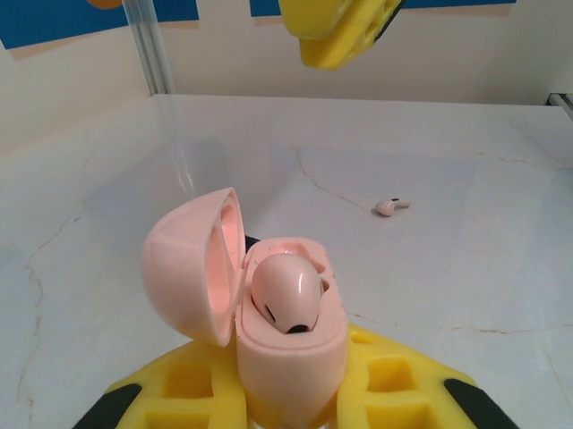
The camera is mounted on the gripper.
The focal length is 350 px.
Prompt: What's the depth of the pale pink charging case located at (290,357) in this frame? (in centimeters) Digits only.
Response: 5.6

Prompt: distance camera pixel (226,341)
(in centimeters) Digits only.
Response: 6.4

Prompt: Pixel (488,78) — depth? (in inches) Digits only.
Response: 21.8

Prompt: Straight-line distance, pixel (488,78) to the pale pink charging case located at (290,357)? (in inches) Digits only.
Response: 25.1

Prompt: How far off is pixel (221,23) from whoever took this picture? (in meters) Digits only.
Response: 0.661

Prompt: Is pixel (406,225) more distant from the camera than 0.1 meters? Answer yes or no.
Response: Yes

